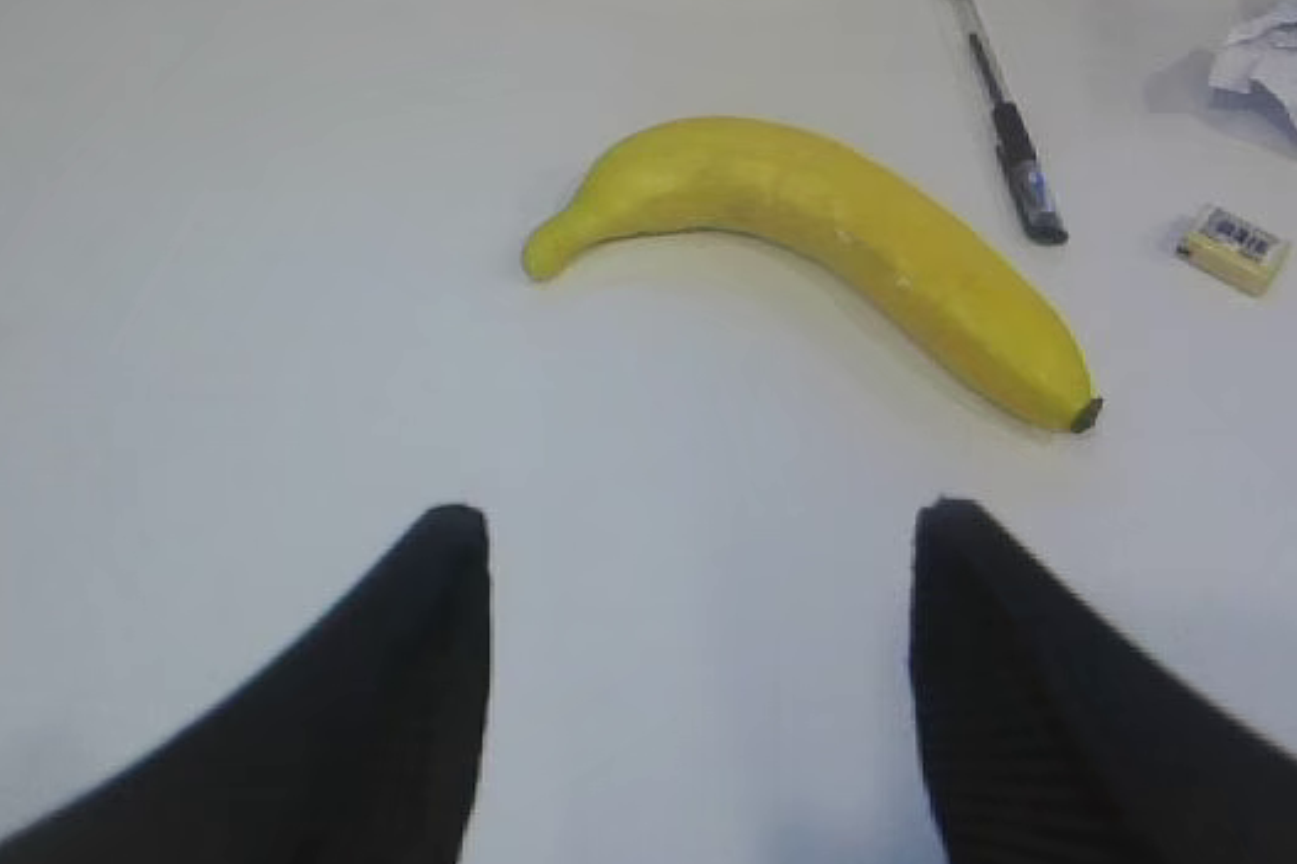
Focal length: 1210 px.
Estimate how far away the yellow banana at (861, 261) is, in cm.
40.7
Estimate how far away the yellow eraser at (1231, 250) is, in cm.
42.9
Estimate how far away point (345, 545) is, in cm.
36.6
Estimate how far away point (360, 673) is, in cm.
8.6
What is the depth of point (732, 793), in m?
0.324
